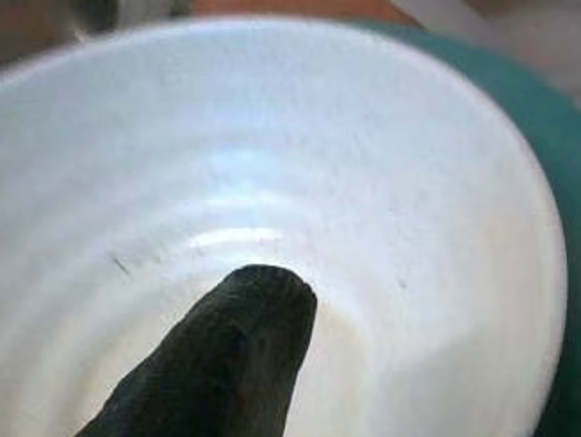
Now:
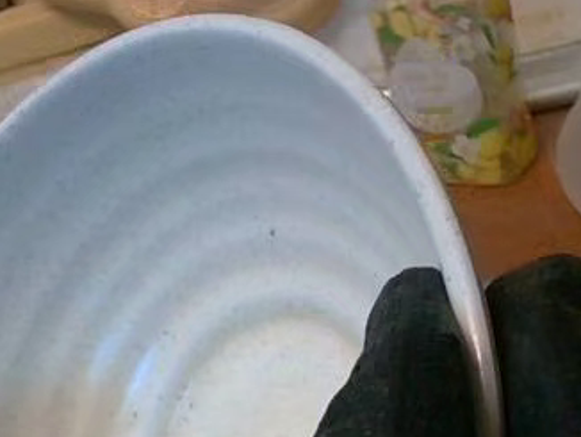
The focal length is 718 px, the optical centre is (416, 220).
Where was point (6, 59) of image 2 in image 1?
out of view
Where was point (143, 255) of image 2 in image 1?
out of view
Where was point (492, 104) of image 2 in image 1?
out of view
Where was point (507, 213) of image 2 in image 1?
out of view
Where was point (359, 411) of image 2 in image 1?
on the gripper
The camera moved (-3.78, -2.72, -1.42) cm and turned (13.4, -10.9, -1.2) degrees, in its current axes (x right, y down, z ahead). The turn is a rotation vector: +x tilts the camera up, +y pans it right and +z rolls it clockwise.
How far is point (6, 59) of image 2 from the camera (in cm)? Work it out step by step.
Match in image 1: out of view, so can't triangulate
Depth by eye ≈ 58.0 cm
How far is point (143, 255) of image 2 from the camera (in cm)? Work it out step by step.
Match in image 1: out of view, so can't triangulate
Depth by eye ≈ 17.7 cm
